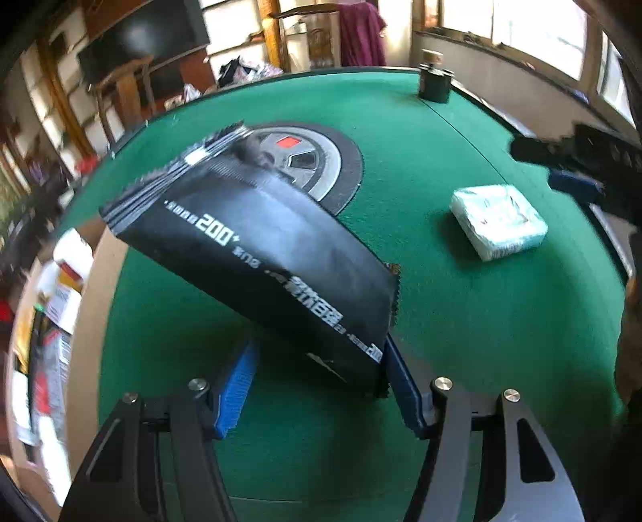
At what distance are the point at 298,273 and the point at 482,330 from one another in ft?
0.380

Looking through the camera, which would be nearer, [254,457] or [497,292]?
[254,457]

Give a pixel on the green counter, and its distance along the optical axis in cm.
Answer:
(441, 321), 12.7 cm

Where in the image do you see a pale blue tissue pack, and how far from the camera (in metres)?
(498, 221), 0.139 metres

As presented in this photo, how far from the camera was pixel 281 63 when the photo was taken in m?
1.432

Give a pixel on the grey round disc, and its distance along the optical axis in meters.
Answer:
[317, 161], 0.216 meters

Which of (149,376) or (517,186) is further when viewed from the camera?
(517,186)

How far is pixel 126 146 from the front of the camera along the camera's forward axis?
382mm

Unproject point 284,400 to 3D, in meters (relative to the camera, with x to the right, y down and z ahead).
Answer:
(-0.018, 0.066, 0.114)

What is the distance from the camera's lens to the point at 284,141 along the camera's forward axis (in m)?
0.244

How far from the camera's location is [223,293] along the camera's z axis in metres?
0.075

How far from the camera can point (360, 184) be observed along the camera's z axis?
0.637 ft

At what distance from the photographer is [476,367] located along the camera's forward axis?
109 millimetres

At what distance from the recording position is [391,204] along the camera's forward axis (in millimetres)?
179

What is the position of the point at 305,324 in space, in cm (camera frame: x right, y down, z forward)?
(-0.5, 1.8, 8.2)

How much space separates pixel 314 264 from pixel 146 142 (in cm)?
50.7

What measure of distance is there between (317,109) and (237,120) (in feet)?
0.405

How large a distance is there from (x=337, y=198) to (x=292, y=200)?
4.46 inches

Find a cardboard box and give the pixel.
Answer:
[100, 257]

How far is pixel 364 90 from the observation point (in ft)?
1.116

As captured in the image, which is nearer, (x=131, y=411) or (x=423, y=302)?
(x=131, y=411)
